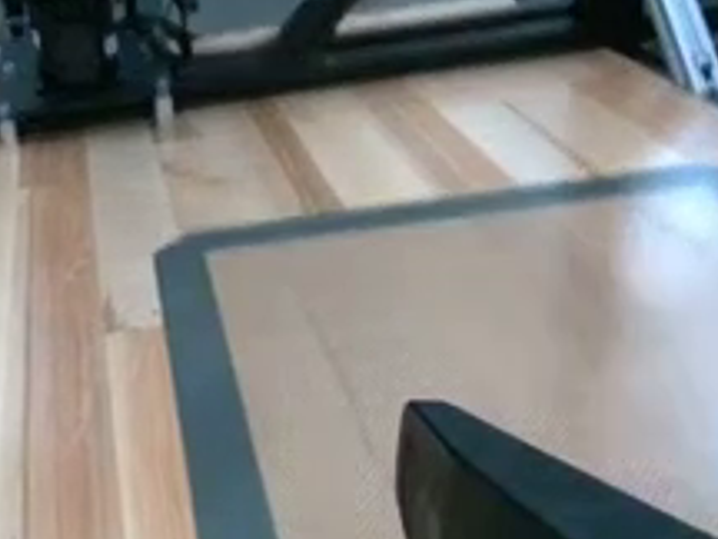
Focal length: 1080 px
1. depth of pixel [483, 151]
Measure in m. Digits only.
0.631
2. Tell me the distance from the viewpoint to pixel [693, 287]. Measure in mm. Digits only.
484
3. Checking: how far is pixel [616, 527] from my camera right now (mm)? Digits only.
83
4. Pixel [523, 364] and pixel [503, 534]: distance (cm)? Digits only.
35.0
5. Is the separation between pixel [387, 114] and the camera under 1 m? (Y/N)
Y
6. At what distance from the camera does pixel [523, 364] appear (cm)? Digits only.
43.4
